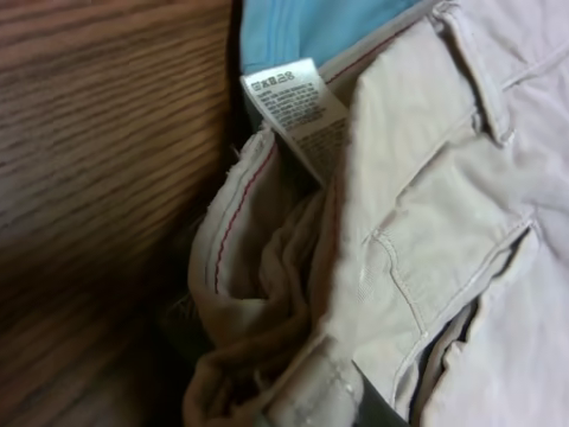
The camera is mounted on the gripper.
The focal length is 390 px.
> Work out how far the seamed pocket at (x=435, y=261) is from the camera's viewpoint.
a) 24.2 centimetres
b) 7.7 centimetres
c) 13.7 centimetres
c) 13.7 centimetres
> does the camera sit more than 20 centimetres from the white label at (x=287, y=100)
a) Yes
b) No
b) No
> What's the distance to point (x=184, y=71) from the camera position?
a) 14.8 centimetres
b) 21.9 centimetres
a) 14.8 centimetres
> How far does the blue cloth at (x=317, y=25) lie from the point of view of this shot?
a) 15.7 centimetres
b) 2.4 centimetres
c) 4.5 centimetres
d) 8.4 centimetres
a) 15.7 centimetres
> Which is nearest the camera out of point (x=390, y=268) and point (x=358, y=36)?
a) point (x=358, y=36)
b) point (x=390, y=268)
b) point (x=390, y=268)
